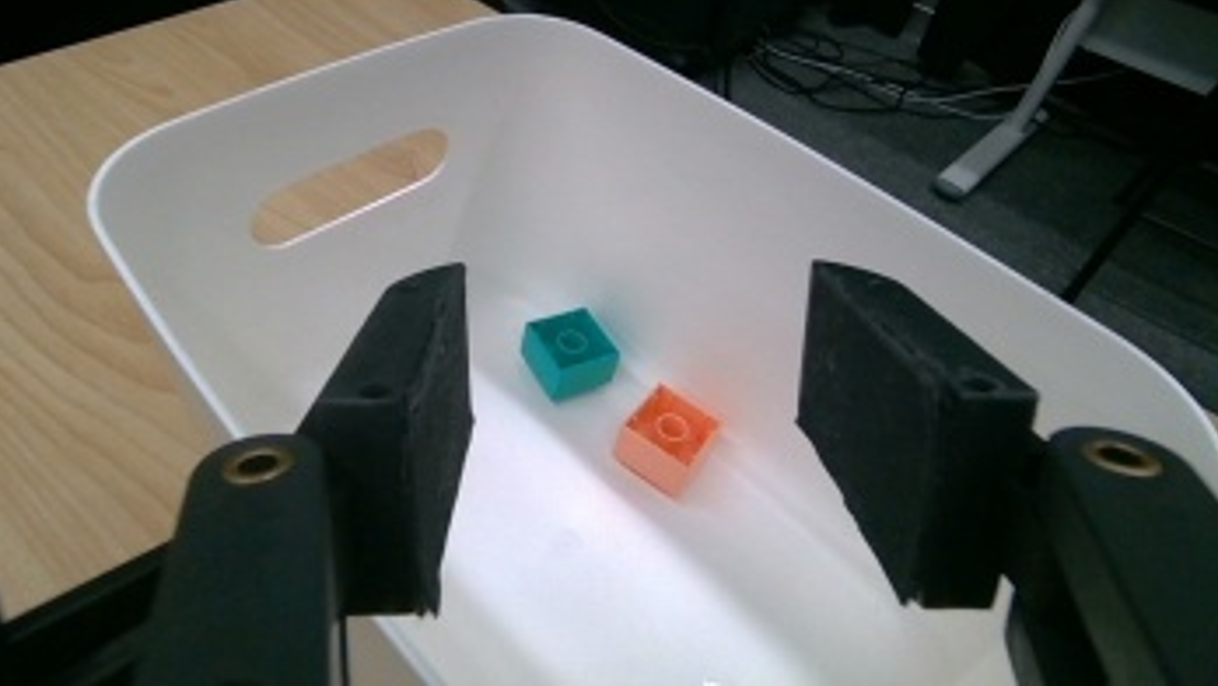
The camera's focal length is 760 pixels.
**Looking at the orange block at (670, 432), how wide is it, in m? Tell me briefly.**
Somewhere near 0.030 meters.

